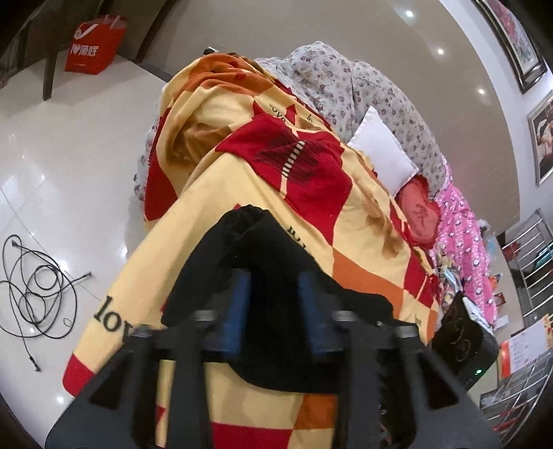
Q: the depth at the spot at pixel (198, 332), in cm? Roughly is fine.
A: 7 cm
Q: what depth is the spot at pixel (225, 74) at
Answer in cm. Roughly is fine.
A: 33 cm
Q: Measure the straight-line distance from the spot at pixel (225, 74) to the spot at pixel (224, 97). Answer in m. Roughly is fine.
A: 0.06 m
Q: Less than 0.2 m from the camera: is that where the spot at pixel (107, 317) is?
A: yes
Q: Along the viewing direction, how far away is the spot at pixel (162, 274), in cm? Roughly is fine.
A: 15 cm
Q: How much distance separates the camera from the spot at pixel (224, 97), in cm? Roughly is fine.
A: 33 cm
